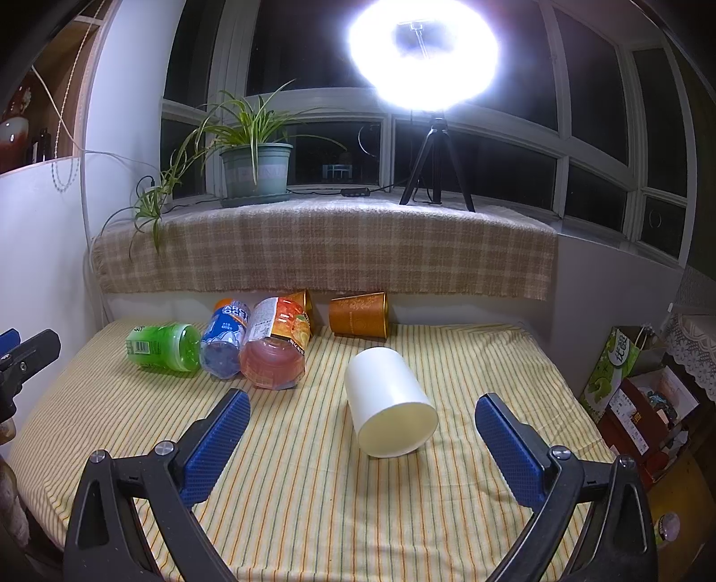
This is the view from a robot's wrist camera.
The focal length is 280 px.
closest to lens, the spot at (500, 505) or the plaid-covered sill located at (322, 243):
the spot at (500, 505)
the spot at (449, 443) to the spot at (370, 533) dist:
123 mm
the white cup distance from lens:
213 mm
